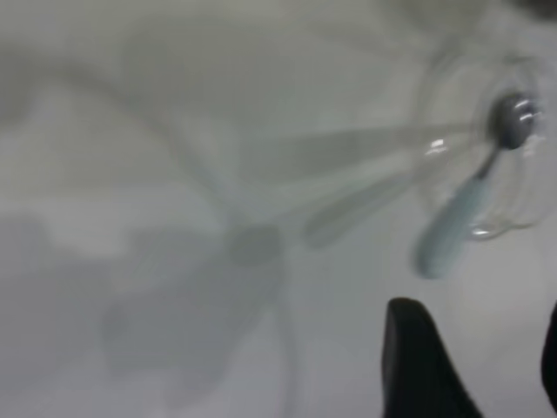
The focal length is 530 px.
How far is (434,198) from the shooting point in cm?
24.8

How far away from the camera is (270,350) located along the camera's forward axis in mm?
199

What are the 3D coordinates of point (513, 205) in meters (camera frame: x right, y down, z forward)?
(0.123, -0.005, 0.288)

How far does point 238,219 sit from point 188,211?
0.063 ft

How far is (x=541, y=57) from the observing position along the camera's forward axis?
289mm

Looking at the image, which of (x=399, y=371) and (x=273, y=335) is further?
(x=273, y=335)

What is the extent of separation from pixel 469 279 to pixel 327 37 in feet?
0.472

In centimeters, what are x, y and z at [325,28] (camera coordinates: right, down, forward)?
(1.5, -7.0, 20.0)

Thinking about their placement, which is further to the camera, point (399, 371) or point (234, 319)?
point (234, 319)

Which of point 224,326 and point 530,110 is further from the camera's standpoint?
point 530,110

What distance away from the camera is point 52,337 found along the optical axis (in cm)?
15.2

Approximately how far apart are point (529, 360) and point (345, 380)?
0.150m

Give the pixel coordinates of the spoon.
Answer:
[474,205]

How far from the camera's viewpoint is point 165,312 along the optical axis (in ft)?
0.564

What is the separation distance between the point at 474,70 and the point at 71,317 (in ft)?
0.675

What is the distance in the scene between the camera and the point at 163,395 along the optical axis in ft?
0.572

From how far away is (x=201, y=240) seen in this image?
0.581 ft

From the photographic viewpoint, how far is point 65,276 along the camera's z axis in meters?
0.152
